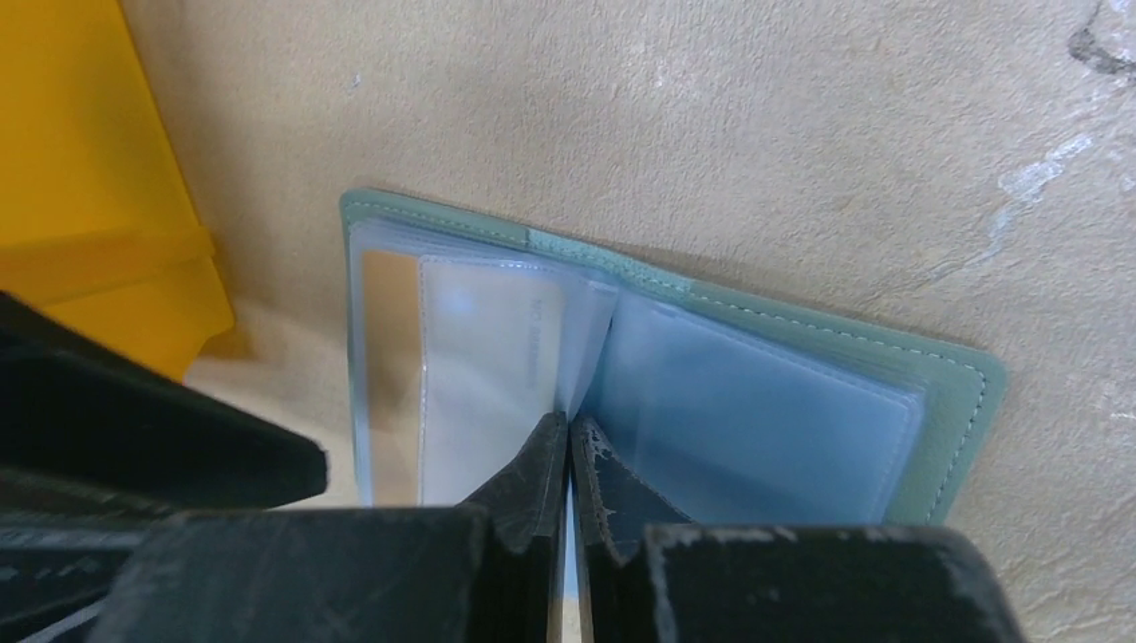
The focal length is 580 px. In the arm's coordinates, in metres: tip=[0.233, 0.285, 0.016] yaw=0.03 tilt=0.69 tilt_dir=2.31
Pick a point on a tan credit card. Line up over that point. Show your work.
Tan credit card: pixel (387, 347)
Spot straight below the gripper: (583, 421)
Offset right in the image ≈ -0.061 m
Offset up in the image ≈ 0.013 m
Image right, in the arm's axes = (cos(yaw), sin(yaw)) = (cos(0.03), sin(0.03)) = (1.000, 0.030)
Image up, in the arm's axes = (-sin(yaw), cos(yaw)) = (-0.030, 1.000)
Move = offset right × image right + offset up × image up = -0.061 × (1.000, 0.030) + 0.013 × (-0.030, 1.000) = (-0.061, 0.011) m
Goal = tip + move = (0.233, 0.285) + (-0.061, 0.011) = (0.172, 0.296) m
Length of the move = √((-0.061)² + 0.011²) = 0.062 m
Lined up to begin with (within 0.02 m)? 0.062 ≥ 0.02, so no
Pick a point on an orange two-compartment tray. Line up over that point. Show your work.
Orange two-compartment tray: pixel (81, 201)
Spot straight below the gripper: (583, 421)
Offset right in the image ≈ -0.146 m
Offset up in the image ≈ 0.054 m
Image right, in the arm's axes = (cos(yaw), sin(yaw)) = (cos(0.03), sin(0.03)) = (1.000, 0.030)
Image up, in the arm's axes = (-sin(yaw), cos(yaw)) = (-0.030, 1.000)
Move = offset right × image right + offset up × image up = -0.146 × (1.000, 0.030) + 0.054 × (-0.030, 1.000) = (-0.148, 0.050) m
Goal = tip + move = (0.233, 0.285) + (-0.148, 0.050) = (0.085, 0.335) m
Length of the move = √((-0.148)² + 0.050²) = 0.156 m
Lined up to begin with (within 0.02 m)? 0.156 ≥ 0.02, so no
